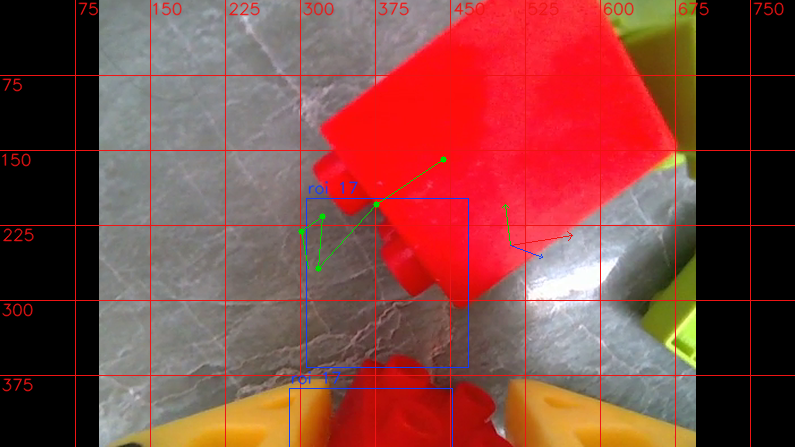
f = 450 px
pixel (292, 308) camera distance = 9.4 centimeters
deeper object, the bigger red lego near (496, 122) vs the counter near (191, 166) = The counter
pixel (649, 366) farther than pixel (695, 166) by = 3.5 centimeters
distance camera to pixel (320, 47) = 8.4 centimeters
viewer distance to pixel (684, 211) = 9.6 centimeters
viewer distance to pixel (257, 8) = 8.1 centimeters
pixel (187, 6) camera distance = 8.0 centimeters
